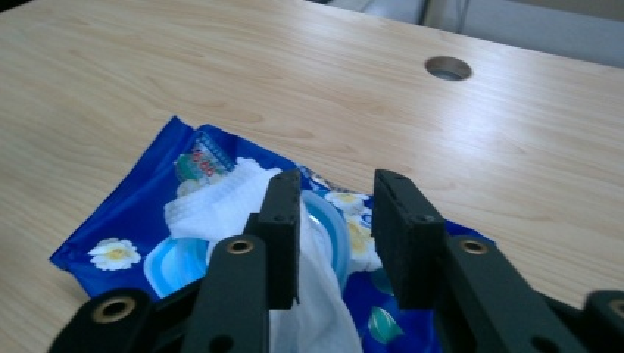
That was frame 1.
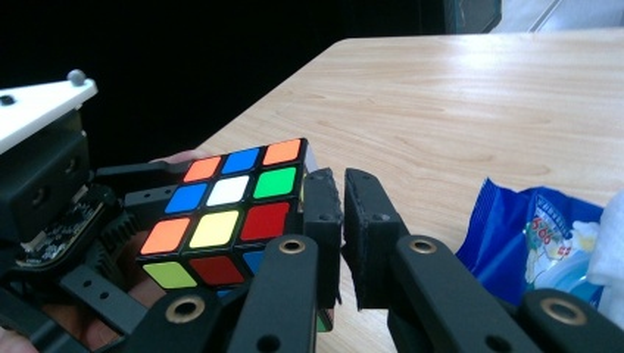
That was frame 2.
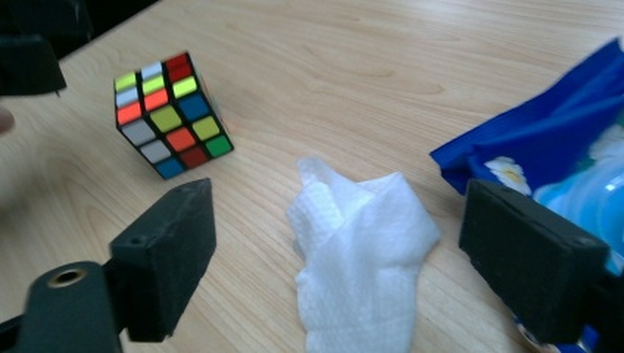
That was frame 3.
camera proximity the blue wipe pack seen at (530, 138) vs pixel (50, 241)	The blue wipe pack seen at (530, 138).
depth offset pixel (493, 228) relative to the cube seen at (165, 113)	-11.7 cm.
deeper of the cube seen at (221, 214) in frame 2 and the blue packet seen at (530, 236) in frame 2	The blue packet.
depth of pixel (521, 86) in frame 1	32.3 cm.
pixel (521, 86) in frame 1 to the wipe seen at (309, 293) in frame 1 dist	33.1 cm.
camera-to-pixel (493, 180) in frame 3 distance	14.4 cm.
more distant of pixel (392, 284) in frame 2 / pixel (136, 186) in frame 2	Pixel (136, 186) in frame 2.
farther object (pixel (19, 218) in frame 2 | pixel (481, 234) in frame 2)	Pixel (481, 234) in frame 2.
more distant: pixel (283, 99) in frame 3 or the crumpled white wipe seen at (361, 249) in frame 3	Pixel (283, 99) in frame 3.
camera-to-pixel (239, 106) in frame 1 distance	29.7 cm.
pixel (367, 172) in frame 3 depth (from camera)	20.3 cm.
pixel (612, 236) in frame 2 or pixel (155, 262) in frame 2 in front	Pixel (155, 262) in frame 2.
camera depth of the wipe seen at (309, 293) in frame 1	10.8 cm.
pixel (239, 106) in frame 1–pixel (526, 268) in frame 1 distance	25.5 cm.
